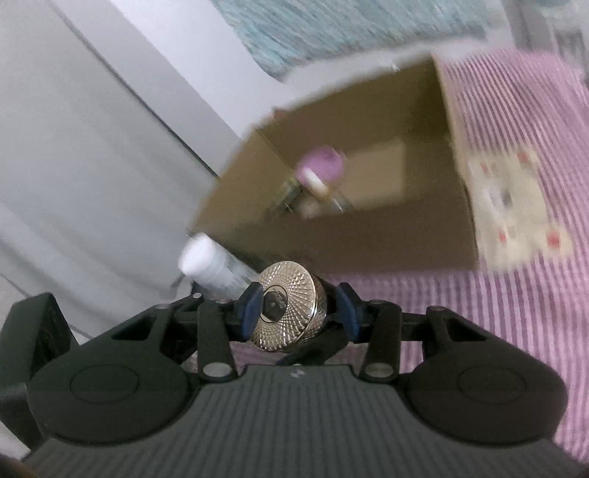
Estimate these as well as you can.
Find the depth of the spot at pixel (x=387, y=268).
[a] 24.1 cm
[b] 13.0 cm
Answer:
a
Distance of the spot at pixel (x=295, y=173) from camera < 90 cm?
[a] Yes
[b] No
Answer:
a
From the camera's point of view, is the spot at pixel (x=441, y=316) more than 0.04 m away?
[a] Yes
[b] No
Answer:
a
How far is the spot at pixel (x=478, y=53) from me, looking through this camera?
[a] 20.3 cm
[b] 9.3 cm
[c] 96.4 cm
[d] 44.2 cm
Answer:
c
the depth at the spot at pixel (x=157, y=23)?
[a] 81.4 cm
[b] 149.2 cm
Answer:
a
